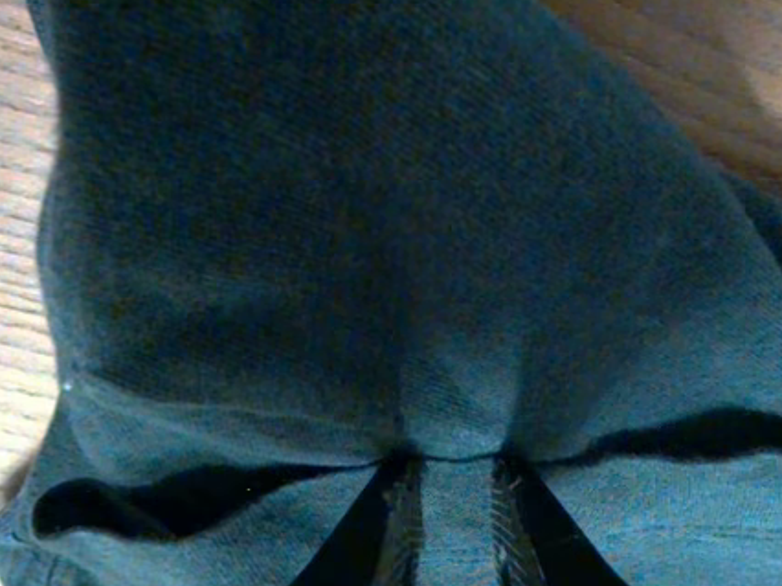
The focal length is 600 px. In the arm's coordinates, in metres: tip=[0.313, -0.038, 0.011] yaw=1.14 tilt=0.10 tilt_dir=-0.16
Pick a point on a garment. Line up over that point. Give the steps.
Garment: at (478, 366)
Where the gripper would land: (448, 469)
Offset right in the image ~ 0.004 m
Offset up in the image ~ 0.020 m
Image right, in the arm's axes = (cos(yaw), sin(yaw)) = (cos(1.14), sin(1.14)) = (0.418, 0.909)
Image up, in the arm's axes = (-sin(yaw), cos(yaw)) = (-0.909, 0.418)
Move = offset right * image right + offset up * image up = 0.004 * (0.418, 0.909) + 0.020 * (-0.909, 0.418) = (-0.017, 0.012) m
Target = tip + move = (0.313, -0.038) + (-0.017, 0.012) = (0.296, -0.026) m
Distance to move = sqrt((-0.017)**2 + 0.012**2) = 0.021 m
Lined up to begin with (within 0.02 m)? 0.021 >= 0.02, so no
